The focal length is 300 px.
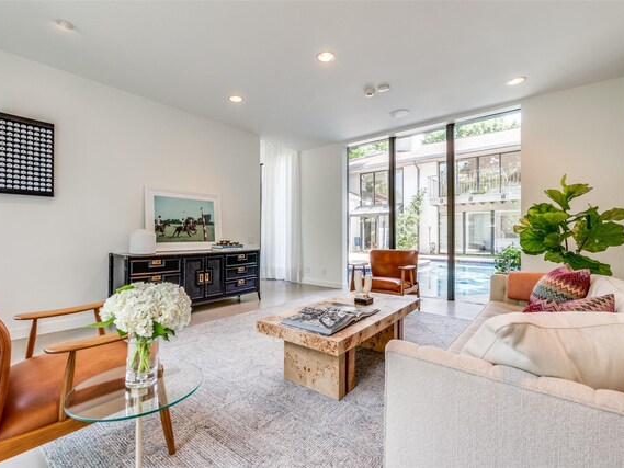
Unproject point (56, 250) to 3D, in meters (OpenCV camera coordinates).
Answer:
(-2.74, 0.18, 3.14)

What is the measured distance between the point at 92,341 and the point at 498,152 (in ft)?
16.3

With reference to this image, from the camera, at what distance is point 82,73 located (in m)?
3.27

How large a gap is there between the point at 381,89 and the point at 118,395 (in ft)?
12.4

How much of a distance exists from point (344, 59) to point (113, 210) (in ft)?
10.4

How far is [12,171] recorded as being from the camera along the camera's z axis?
2.83 metres

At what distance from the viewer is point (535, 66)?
10.6ft

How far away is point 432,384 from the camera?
0.89 metres

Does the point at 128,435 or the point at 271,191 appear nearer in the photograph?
the point at 128,435

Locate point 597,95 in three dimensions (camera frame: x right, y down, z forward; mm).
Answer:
(3287, -1595, 3605)

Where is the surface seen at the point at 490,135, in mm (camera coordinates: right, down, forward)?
(2567, -1420, 4439)

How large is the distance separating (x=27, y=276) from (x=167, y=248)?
1.42 meters

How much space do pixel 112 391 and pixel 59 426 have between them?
0.60 feet

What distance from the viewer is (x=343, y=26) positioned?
255 cm

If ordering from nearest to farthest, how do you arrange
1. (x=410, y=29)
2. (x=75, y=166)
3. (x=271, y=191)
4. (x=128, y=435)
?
(x=128, y=435) < (x=410, y=29) < (x=75, y=166) < (x=271, y=191)

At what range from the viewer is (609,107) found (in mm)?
3554

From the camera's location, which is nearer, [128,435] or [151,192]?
[128,435]

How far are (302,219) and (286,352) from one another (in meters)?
4.33

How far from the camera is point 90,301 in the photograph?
340 centimetres

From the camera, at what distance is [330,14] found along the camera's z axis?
94.6 inches

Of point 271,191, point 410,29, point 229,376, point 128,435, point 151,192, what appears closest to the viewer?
point 128,435

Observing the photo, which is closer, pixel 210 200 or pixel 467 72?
pixel 467 72

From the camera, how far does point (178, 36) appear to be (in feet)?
8.66
